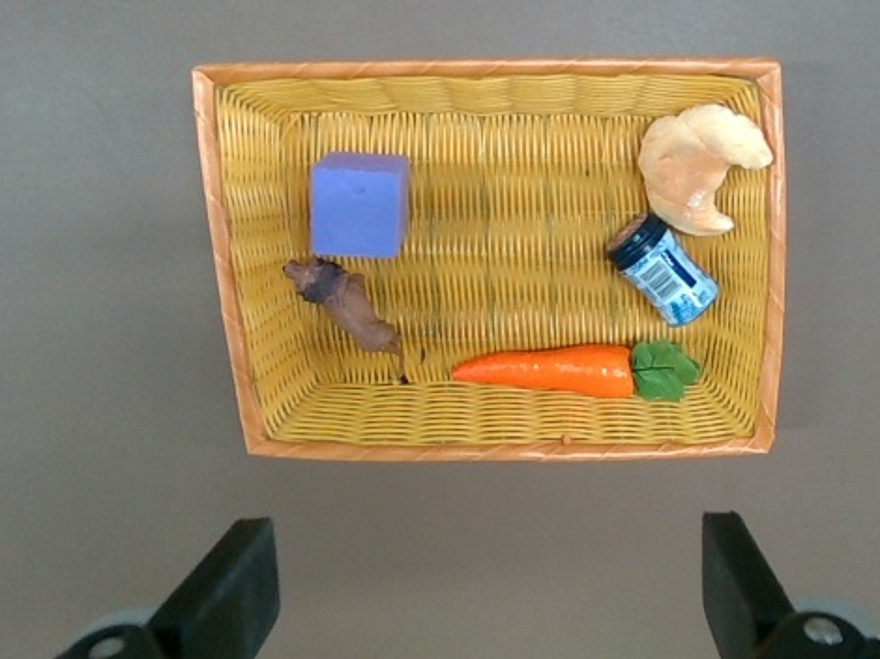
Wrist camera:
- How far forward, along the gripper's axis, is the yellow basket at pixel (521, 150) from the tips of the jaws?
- approx. 394mm
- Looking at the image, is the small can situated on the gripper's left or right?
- right
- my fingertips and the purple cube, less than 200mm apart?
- no
